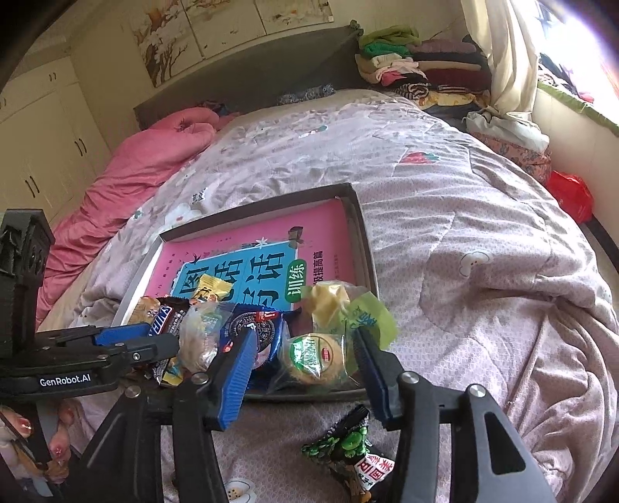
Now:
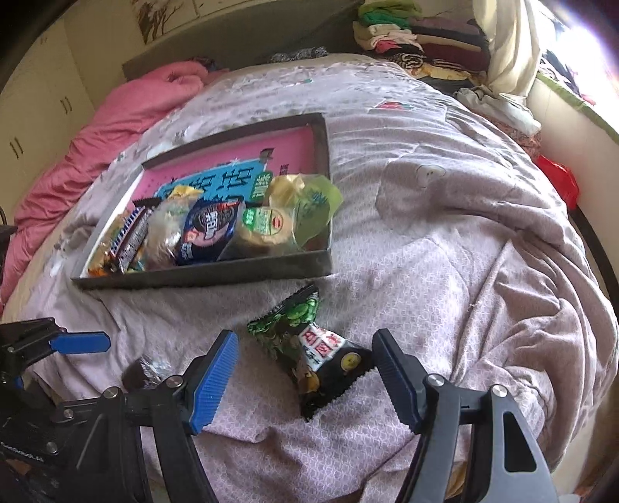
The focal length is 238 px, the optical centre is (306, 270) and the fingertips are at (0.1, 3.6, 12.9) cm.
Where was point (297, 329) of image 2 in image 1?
[352, 460]
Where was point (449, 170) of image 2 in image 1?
[492, 255]
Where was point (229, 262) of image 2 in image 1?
[280, 396]
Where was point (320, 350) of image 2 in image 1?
[373, 476]
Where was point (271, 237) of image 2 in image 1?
[323, 375]
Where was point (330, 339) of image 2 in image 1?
[382, 466]
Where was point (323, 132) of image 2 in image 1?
[354, 208]
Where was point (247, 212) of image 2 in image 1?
[294, 345]
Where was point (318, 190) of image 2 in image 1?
[367, 311]
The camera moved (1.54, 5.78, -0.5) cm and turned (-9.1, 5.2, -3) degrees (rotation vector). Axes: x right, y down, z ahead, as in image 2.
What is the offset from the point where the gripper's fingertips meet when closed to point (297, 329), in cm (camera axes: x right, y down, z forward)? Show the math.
Same point in image 1: (352, 460)
Lens distortion: too large to triangulate
Depth by eye ≈ 12.0 cm
Right of the camera = (x - centre x) · depth / focal length = (297 - 306) · 12.0 / 238 = -0.5 cm
Down from the camera = (y - centre y) · depth / focal length = (329 - 270) · 12.0 / 238 = 3.0 cm
From the fingertips = (right, down, depth) - fingertips = (-0.5, 3.0, 12.0) - (0.1, 3.6, 12.9) = (-0.6, -0.6, -0.9) cm
Between the fingers? yes
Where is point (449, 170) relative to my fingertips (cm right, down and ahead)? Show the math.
Same point in image 1: (492, 255)
Lens distortion: too large to triangulate
Depth by eye ≈ 16.8 cm
Right of the camera ≈ 12.6 cm
Down from the camera ≈ -8.9 cm
From the fingertips = (right, down, depth) - fingertips = (12.6, -8.9, 16.8) - (0.1, 3.6, 12.9) = (12.5, -12.5, 3.9) cm
Between the fingers? no
